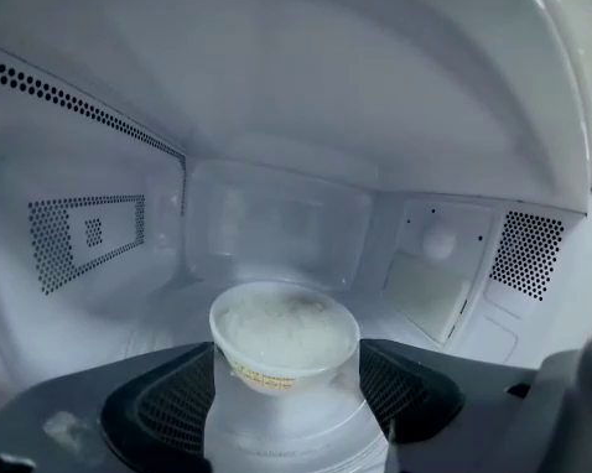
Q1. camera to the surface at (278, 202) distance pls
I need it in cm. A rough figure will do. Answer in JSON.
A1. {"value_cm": 24}

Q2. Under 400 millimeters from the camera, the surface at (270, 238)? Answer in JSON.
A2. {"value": true}

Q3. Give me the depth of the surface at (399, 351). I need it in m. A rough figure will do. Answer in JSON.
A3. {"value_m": 0.06}

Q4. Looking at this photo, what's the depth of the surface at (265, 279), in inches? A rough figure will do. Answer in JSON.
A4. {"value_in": 10}

